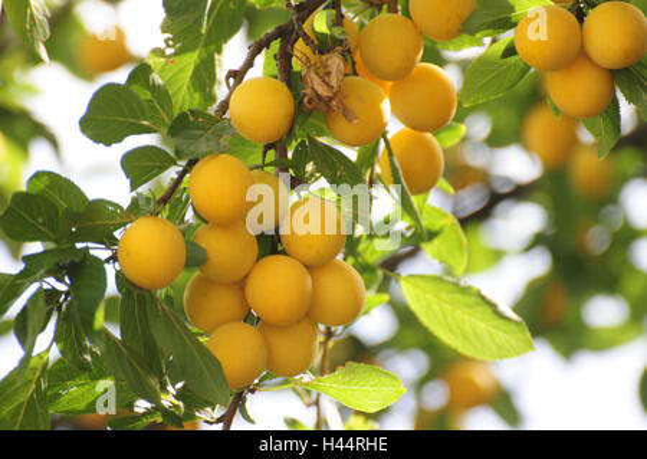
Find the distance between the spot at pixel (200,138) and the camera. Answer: I'd estimate 43.0cm.
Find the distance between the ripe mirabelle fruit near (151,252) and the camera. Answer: I'd estimate 40.6cm.
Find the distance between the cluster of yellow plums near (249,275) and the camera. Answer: I'd estimate 43.7cm.
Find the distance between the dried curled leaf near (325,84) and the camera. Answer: I'd estimate 44.9cm.
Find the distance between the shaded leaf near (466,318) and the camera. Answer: I'd estimate 52.5cm.
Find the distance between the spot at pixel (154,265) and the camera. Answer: I'd estimate 40.7cm.
